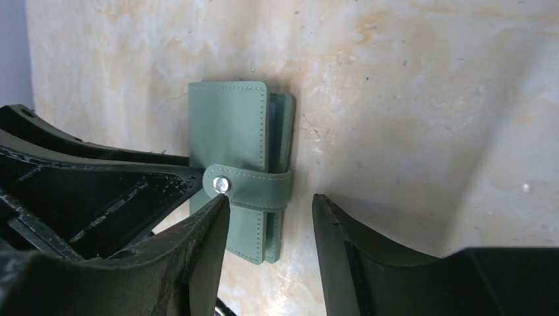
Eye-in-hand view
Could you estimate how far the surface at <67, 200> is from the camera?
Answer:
approx. 6.0 in
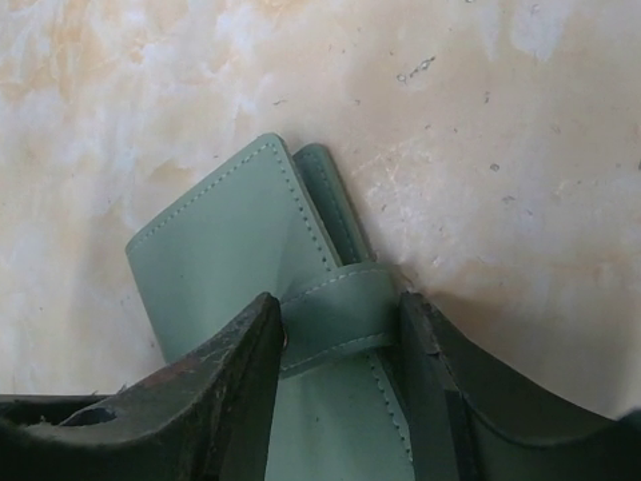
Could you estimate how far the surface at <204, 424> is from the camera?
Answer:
approx. 3.1 in
